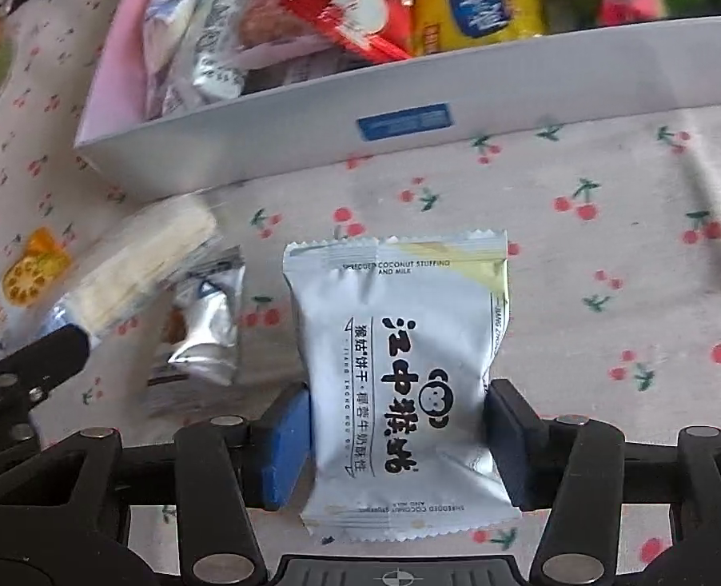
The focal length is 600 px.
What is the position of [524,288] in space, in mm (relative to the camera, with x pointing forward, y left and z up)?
(182, -51, 1)

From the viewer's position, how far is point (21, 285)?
0.812 feet

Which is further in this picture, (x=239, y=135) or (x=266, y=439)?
(x=239, y=135)

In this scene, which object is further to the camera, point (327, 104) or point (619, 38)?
point (327, 104)

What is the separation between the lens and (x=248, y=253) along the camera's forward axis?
0.22 meters

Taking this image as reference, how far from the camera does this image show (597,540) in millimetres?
62

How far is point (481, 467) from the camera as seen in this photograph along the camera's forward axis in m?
0.13

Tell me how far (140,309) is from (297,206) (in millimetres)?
78

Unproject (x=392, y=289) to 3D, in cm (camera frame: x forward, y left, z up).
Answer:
(14.0, -0.8, 0.1)

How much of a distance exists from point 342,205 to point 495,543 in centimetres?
12.6

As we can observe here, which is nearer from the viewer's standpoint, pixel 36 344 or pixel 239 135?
pixel 36 344

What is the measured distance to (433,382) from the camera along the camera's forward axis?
133 millimetres

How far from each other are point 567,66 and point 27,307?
0.24m

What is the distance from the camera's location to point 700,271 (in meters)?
0.16

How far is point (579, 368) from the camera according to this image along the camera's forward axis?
168 mm

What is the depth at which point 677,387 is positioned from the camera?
0.16m

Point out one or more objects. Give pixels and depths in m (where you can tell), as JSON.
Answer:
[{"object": "orange-print packet", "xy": [15, 297], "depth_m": 0.246}, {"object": "clear-wrapped white snack", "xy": [143, 273]}, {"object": "silver packet", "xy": [199, 329], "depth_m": 0.199}, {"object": "pale blue biscuit packet", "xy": [399, 377], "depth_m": 0.135}, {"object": "pink-lined white box", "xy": [559, 81], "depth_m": 0.176}]

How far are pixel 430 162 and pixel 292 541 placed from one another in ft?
0.44
